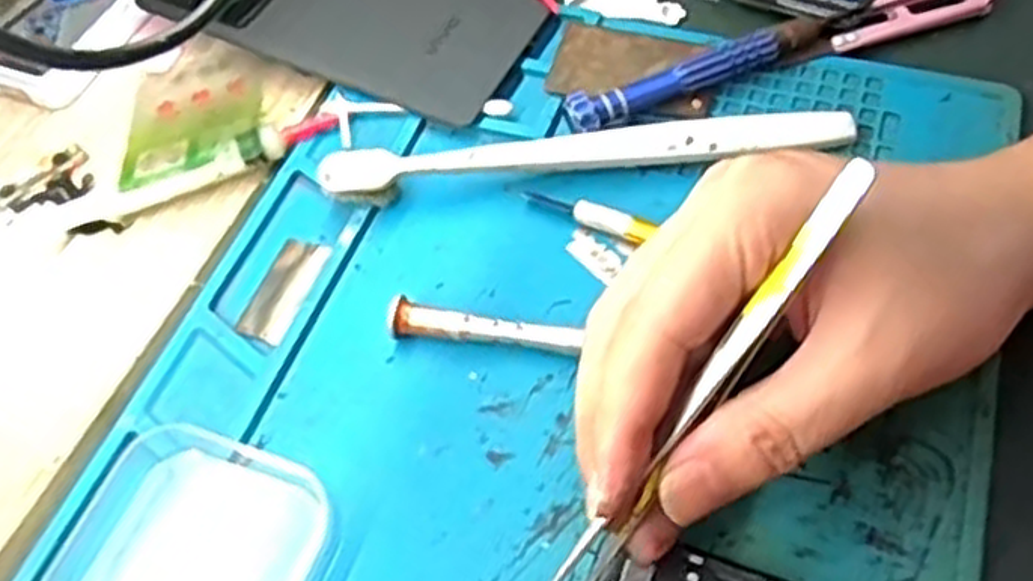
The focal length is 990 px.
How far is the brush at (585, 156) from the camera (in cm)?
34.6
